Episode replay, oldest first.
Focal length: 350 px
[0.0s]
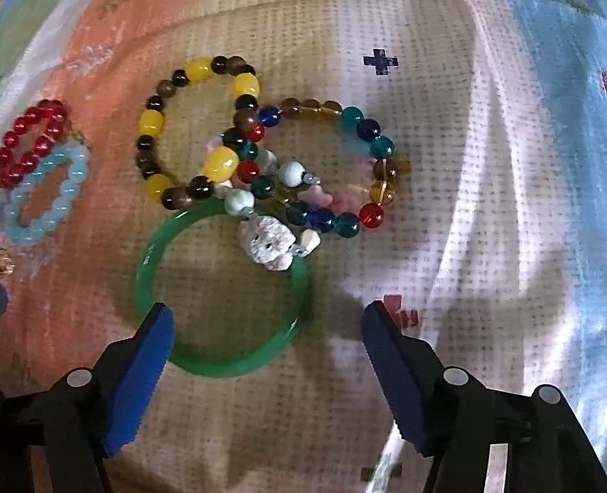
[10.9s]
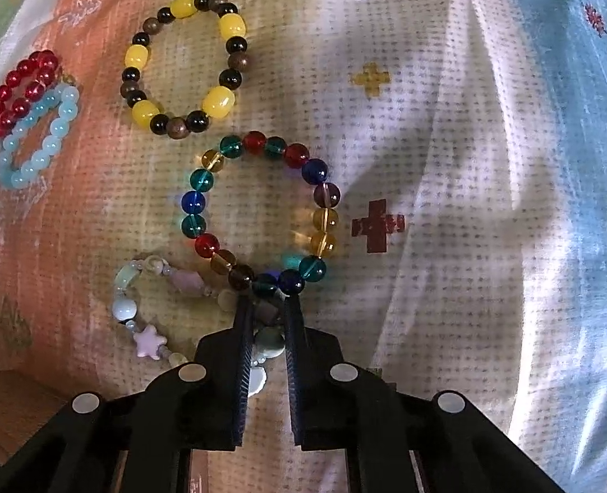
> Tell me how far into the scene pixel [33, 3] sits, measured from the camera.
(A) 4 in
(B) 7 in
B
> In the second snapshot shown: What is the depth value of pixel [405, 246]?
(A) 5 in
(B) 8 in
A
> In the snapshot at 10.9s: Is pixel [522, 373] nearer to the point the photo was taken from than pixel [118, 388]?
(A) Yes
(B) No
A
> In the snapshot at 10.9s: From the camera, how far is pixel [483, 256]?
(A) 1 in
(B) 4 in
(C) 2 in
B
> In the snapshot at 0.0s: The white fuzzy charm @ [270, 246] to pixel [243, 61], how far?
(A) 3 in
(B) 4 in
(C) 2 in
B
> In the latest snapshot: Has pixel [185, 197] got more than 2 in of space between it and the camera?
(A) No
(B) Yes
B
